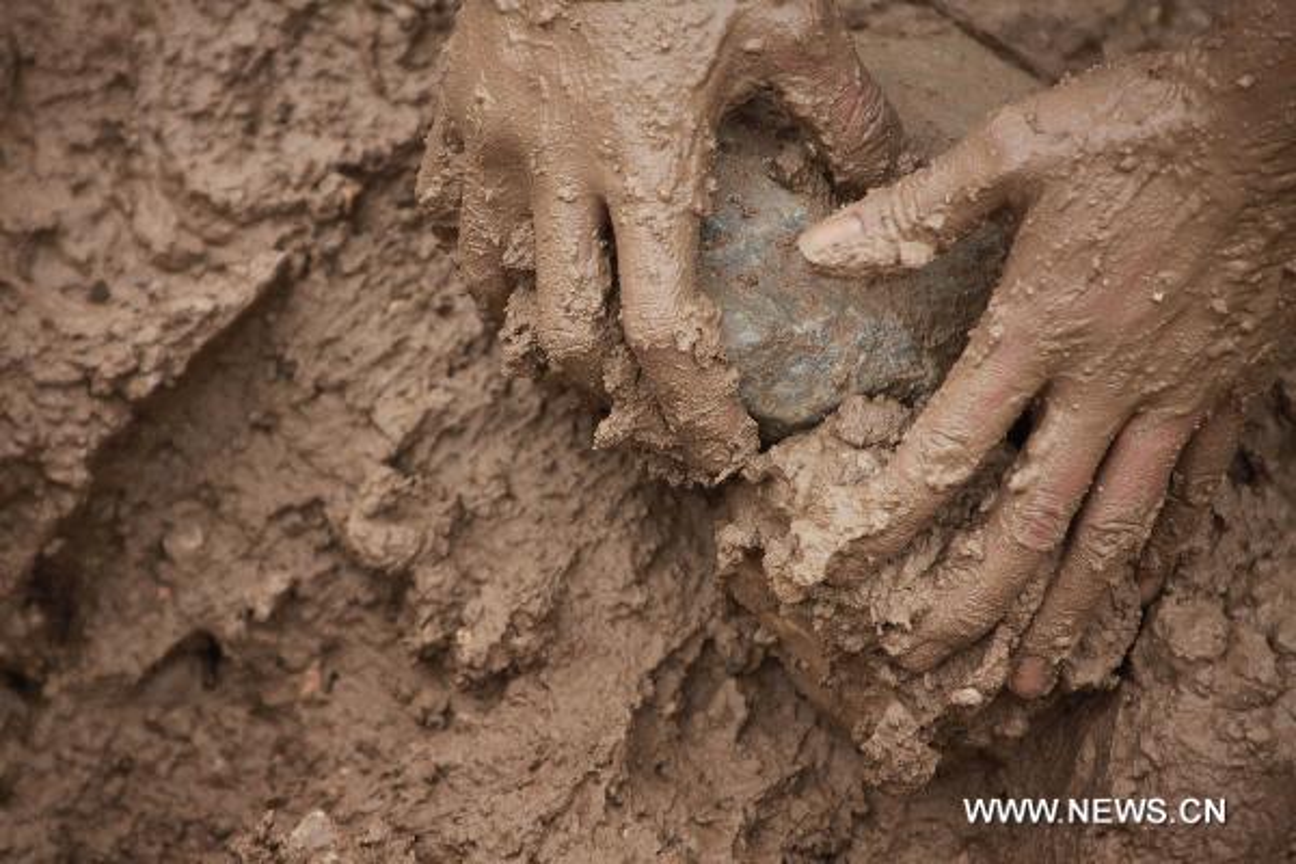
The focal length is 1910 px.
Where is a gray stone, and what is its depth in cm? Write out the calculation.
Position in the image: (830, 314)
Edges: (761, 430), (951, 29)
Size in pixels = sqrt((951 - 761)**2 + (430 - 29)**2) = 444 px
Real size ~ 11.5 cm
Depth = focal length * real size / size in pixels = 1910 * 11.5 / 444 = 49.5 cm
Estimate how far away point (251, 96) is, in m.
0.567
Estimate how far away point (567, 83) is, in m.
0.471
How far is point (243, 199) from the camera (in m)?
0.560
